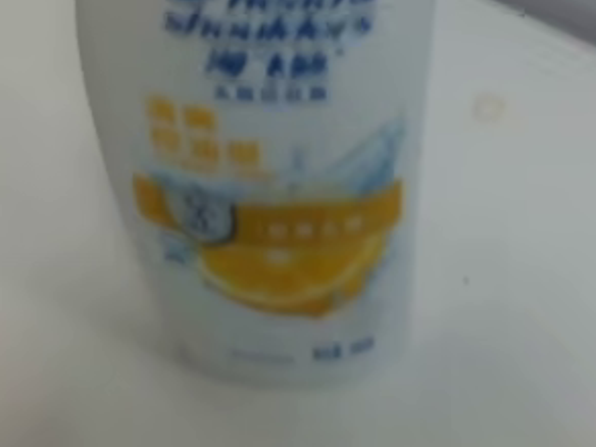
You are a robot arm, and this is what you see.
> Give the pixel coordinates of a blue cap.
The camera can't see the blue cap from here.
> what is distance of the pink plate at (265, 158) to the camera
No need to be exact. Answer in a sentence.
I can't answer that: there isn't a pink plate in the photo.
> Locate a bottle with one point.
(270, 76)
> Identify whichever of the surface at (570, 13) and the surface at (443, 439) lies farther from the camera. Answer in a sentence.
Looking at the surface at (570, 13) and the surface at (443, 439), the one further back is the surface at (570, 13).
